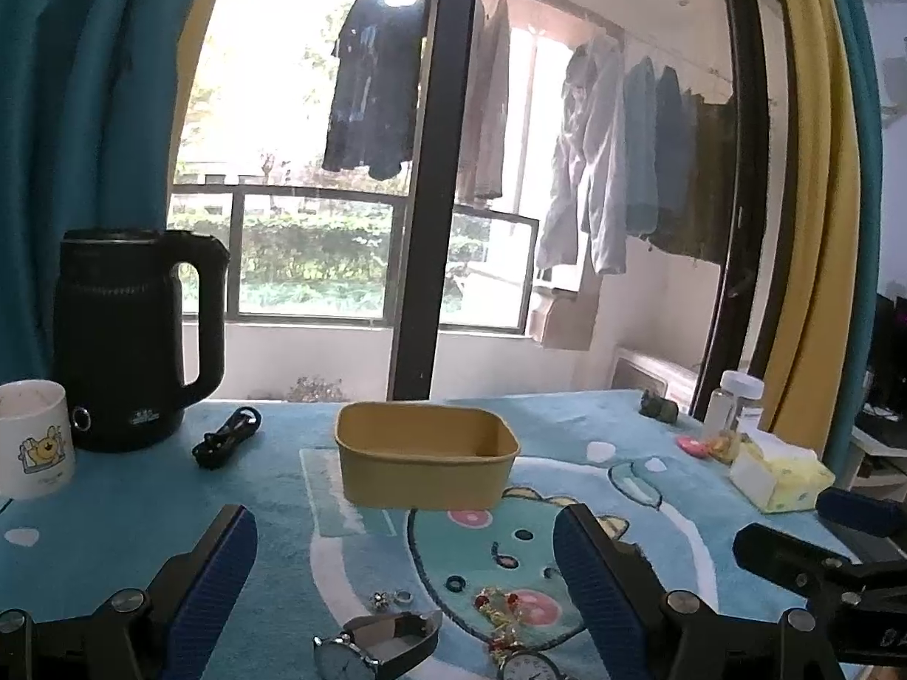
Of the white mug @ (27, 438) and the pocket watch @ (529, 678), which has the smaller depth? The pocket watch, it seems.
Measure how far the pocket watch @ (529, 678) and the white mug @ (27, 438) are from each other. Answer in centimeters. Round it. Straight line: 40 cm.
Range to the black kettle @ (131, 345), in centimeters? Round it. 38 cm.
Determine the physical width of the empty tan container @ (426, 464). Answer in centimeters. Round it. Just about 15 cm.
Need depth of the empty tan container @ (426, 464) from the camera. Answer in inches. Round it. Maybe 14 in.
